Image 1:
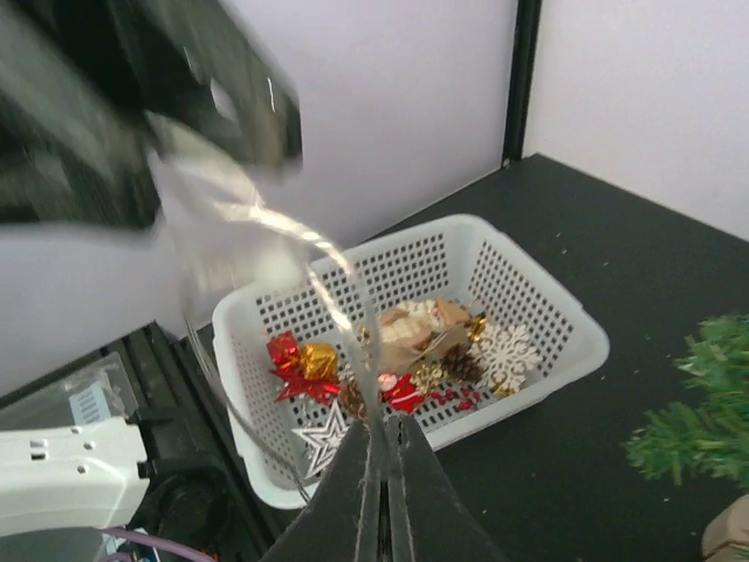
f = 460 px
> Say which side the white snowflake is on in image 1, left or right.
right
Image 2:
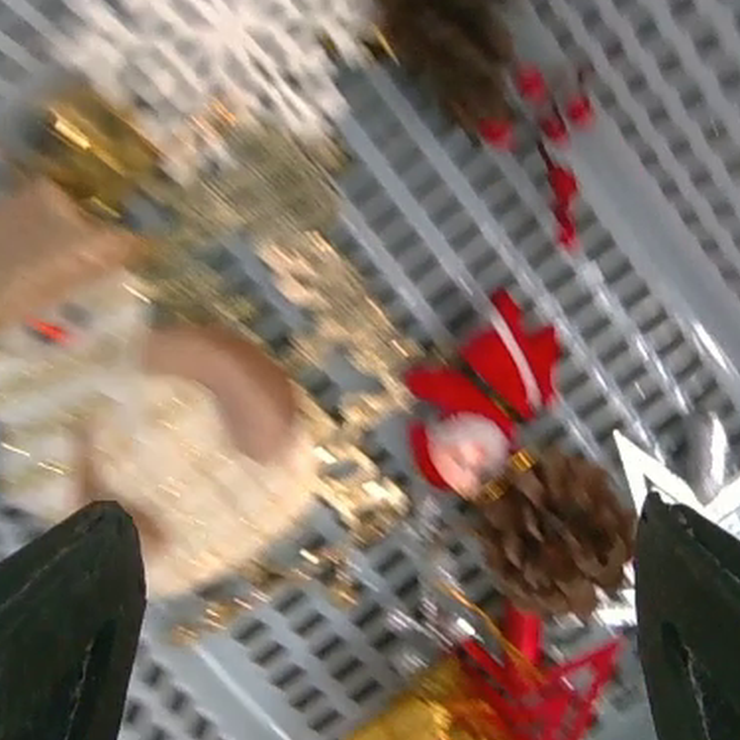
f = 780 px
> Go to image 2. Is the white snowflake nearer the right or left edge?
left
